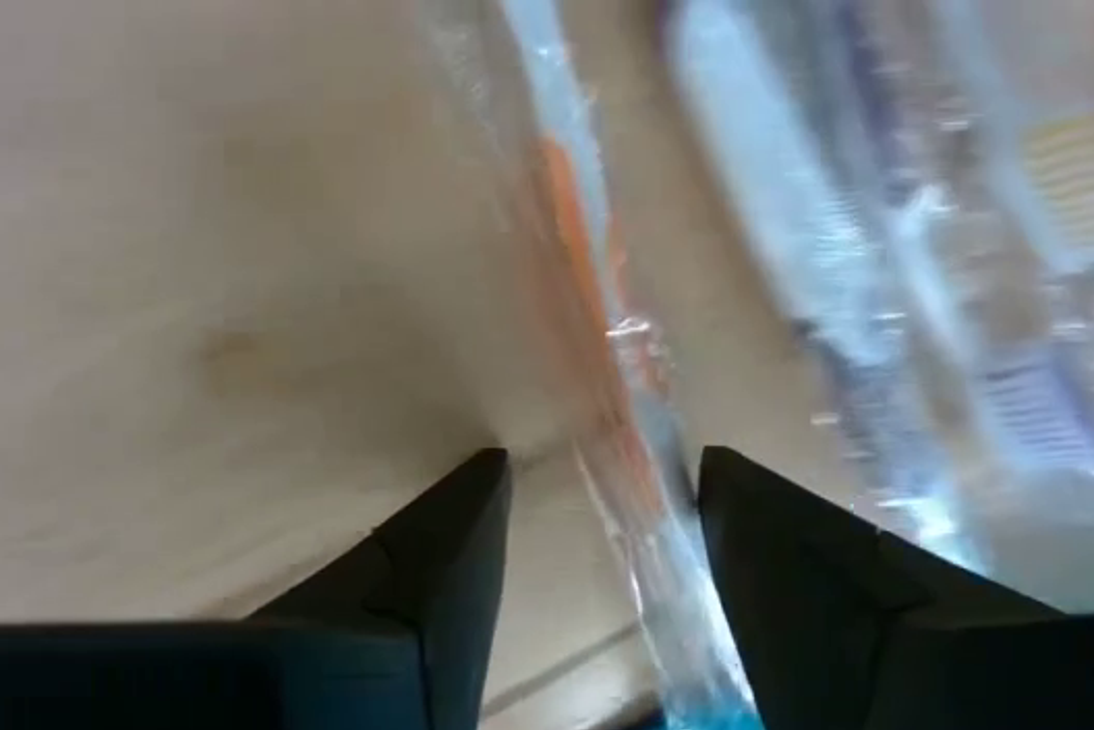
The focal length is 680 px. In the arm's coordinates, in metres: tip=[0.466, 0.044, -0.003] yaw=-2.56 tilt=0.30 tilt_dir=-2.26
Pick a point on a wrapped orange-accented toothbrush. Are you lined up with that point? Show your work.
Wrapped orange-accented toothbrush: pixel (587, 268)
Going straight down, the gripper lands at: (608, 473)
Gap right in the image ≈ -0.005 m
Gap up in the image ≈ 0.034 m
Image right, in the arm's axes = (cos(yaw), sin(yaw)) = (cos(-2.56), sin(-2.56)) = (-0.836, -0.549)
Image up, in the arm's axes = (-sin(yaw), cos(yaw)) = (0.549, -0.836)
Move = gap right × image right + gap up × image up = -0.005 × (-0.836, -0.549) + 0.034 × (0.549, -0.836) = (0.023, -0.026) m
New position = tip + move = (0.466, 0.044) + (0.023, -0.026) = (0.489, 0.018) m
Distance to move = √(0.023² + (-0.026)²) = 0.035 m
Lined up (within 0.02 m)? 0.035 ≥ 0.02, so no
